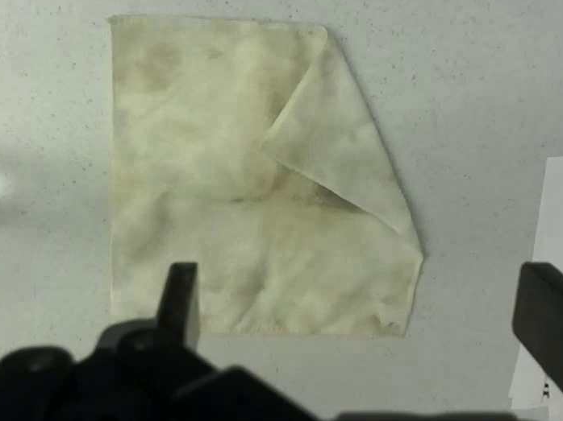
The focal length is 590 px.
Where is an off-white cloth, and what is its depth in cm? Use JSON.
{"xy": [256, 194], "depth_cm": 51.6}
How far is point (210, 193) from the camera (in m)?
0.515
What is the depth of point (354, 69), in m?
0.485
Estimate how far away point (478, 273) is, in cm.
56.1
